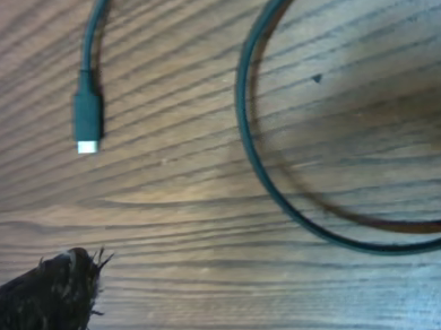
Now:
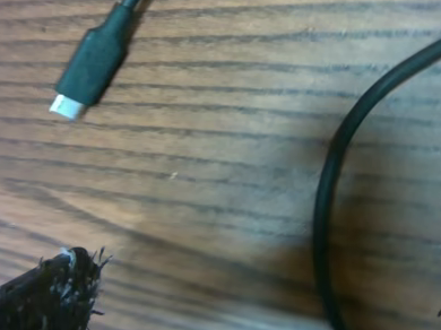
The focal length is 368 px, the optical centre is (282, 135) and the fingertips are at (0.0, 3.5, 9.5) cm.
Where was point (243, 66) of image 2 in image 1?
[171, 75]
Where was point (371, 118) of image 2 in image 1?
[259, 76]
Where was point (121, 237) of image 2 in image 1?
[155, 209]
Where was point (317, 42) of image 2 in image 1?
[206, 39]
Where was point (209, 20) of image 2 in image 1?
[139, 54]
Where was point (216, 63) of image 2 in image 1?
[155, 81]
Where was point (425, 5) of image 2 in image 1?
out of view
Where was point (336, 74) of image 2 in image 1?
[226, 56]
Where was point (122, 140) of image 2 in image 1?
[127, 152]
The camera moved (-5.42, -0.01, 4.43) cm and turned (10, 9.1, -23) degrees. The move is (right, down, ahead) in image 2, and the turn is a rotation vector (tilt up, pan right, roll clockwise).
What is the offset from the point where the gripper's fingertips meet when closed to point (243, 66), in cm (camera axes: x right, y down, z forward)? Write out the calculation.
In image 1: (171, 75)
Lens distortion: small
Corrected for the turn = (171, 75) rotated by (-10, -9.1, 23) degrees = (130, 85)
Parallax in x = 130 − 243 = -113 px
Pixels from centre = 130 − 282 = -152 px
Depth = (focal length × move right − pixels from centre × move ahead) ÷ parallax = (368 × (-5.42) − (-152) × 4.43) ÷ (-113) = (-1994.56 − (-673.36)) ÷ (-113) = -1321.2 ÷ (-113) = 11.7 cm
Right of the camera = (x − centre x) × depth ÷ focal length = (243 − 282) × 11.7 ÷ 368 = -1.2 cm
Down from the camera = (y − centre y) × depth ÷ focal length = (66 − 135) × 11.7 ÷ 368 = -2.2 cm
From the fingertips = (right, down, depth) − fingertips = (-1.2, -2.2, 11.7) − (0.0, 3.5, 9.5) = (-1.2, -5.7, 2.2) cm
Between the fingers? no
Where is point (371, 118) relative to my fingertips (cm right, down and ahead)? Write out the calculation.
In image 1: (259, 76)
Lens distortion: small
Corrected for the turn = (259, 76) rotated by (-10, -9.1, 23) degrees = (214, 123)
Parallax in x = 214 − 371 = -157 px
Pixels from centre = 214 − 282 = -68 px
Depth = (focal length × move right − pixels from centre × move ahead) ÷ parallax = (368 × (-5.42) − (-68) × 4.43) ÷ (-157) = (-1994.56 − (-301.24)) ÷ (-157) = -1693.32 ÷ (-157) = 10.8 cm
Right of the camera = (x − centre x) × depth ÷ focal length = (371 − 282) × 10.8 ÷ 368 = 2.6 cm
Down from the camera = (y − centre y) × depth ÷ focal length = (118 − 135) × 10.8 ÷ 368 = -0.5 cm
From the fingertips = (right, down, depth) − fingertips = (2.6, -0.5, 10.8) − (0.0, 3.5, 9.5) = (2.6, -4.0, 1.3) cm
Between the fingers? no
